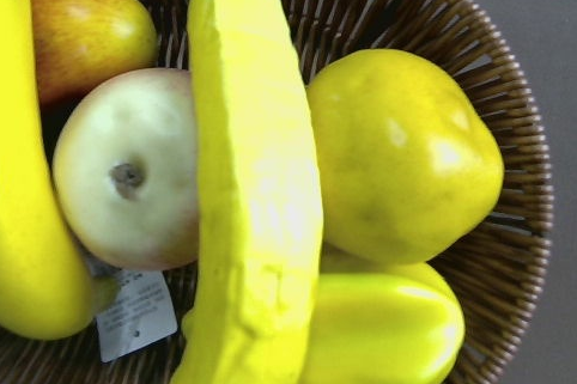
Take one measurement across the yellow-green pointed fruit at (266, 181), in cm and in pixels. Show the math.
True size ≈ 3.7 cm
Edge pixels: (198, 178), (319, 185)
Apparent size = √((319 − 198)² + (185 − 178)²) = 121 px
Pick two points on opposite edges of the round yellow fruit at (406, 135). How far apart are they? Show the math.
True size ≈ 7.1 cm
Edge pixels: (396, 51), (421, 260)
Apparent size = √((421 − 396)² + (260 − 51)²) = 210 px
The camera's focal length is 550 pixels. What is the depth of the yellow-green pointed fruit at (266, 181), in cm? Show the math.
Depth = focal length × true size ÷ apparent size = 550 × 3.7 ÷ 121 = 16.8 cm
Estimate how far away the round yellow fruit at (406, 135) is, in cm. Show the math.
Depth = focal length × true size ÷ apparent size = 550 × 7.1 ÷ 210 = 18.6 cm
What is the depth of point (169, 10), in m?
0.263
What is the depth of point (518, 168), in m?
0.199
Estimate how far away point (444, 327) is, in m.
0.181
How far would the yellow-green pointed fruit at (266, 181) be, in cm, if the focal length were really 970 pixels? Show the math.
Depth = focal length × true size ÷ apparent size = 970 × 3.7 ÷ 121 = 29.7 cm
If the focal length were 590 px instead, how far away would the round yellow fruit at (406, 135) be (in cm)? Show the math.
Depth = focal length × true size ÷ apparent size = 590 × 7.1 ÷ 210 = 19.9 cm
